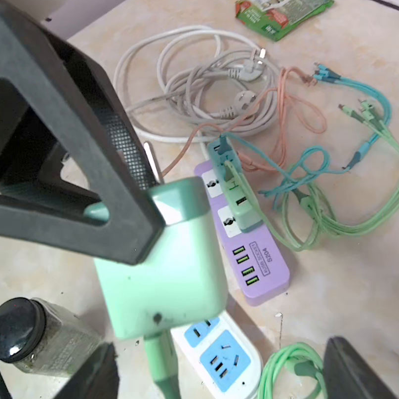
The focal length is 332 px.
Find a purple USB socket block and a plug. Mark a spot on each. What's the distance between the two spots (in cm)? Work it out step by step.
Purple USB socket block: at (252, 255), depth ~ 33.4 cm
Plug: at (164, 266), depth ~ 10.9 cm
Gap in the image plane ~ 7.3 cm
Depth gap = 33.4 - 10.9 = 22.5 cm
Total distance = sqrt(gap in the image plane**2 + depth gap**2) = sqrt(7.3**2 + 22.5**2) = 23.7 cm
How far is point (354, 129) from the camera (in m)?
0.433
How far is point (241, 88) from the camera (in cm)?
49.3
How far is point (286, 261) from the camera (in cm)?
35.8
